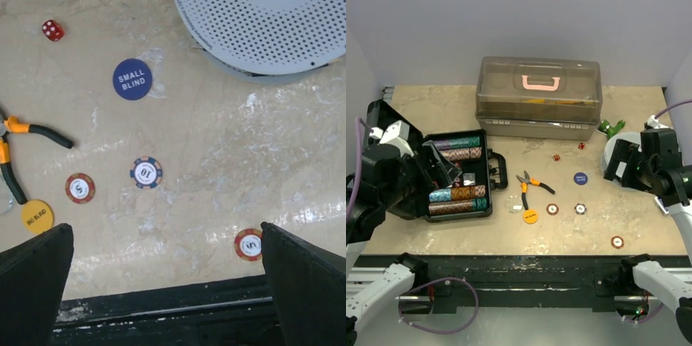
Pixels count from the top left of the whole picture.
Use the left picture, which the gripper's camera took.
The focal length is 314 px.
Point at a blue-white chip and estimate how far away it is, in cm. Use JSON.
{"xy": [145, 173], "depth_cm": 38.3}
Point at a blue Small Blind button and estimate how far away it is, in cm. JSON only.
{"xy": [132, 78], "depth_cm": 36.8}
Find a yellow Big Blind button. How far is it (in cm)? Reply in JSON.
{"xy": [37, 215], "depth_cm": 42.1}
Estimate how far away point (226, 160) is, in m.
0.37
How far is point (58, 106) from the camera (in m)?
0.39
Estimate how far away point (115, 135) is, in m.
0.39
